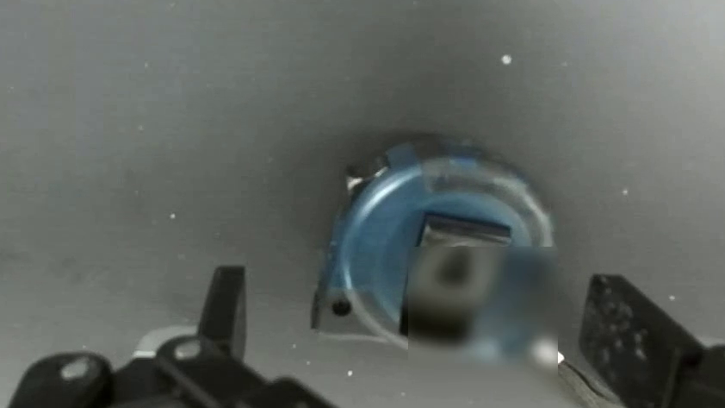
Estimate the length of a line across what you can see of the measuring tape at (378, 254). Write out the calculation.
True size ≈ 5.9 cm
Opposite edges: (432, 346), (466, 141)
Size in the image = √((466 − 432)² + (346 − 141)²) = 208 px
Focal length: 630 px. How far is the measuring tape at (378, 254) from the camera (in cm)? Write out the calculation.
Distance from the camera = focal length × true size ÷ size in the image = 630 × 5.9 ÷ 208 = 17.9 cm
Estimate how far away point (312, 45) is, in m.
0.181
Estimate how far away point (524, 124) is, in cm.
18.3
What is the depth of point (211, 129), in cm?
19.3
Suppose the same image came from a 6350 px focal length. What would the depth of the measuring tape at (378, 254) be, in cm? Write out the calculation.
Distance from the camera = focal length × true size ÷ size in the image = 6350 × 5.9 ÷ 208 = 180.1 cm
